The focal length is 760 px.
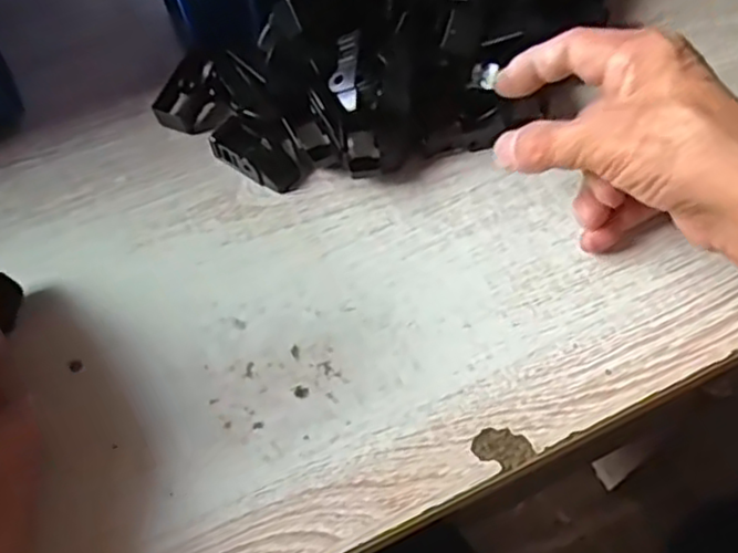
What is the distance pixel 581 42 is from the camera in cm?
36.6

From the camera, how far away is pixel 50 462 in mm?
344

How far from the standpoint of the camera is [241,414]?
1.198 feet

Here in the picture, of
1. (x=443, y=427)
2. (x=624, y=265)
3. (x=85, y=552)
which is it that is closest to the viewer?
(x=85, y=552)

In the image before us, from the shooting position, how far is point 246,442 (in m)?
0.358

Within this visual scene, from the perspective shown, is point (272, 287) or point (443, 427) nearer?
point (443, 427)

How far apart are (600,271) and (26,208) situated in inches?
12.27

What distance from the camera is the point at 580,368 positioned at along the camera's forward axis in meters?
0.369

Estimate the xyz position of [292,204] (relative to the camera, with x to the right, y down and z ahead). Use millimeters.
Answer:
(-42, -40, 418)

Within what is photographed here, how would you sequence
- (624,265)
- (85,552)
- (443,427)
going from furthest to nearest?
(624,265) → (443,427) → (85,552)

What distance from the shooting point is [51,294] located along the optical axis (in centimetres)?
39.4

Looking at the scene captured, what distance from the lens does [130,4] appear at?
46.8cm

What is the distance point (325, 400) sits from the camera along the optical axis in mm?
365

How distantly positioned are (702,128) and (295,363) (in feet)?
0.688

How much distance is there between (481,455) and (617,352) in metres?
0.086

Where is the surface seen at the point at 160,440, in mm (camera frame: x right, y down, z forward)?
(-98, 77, 358)

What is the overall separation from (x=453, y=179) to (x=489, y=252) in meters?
0.050

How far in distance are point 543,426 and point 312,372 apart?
0.113 meters

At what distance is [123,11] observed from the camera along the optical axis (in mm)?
468

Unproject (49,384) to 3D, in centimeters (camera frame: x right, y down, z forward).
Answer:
(-15.5, 5.2, 36.8)

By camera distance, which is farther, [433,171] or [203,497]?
[433,171]
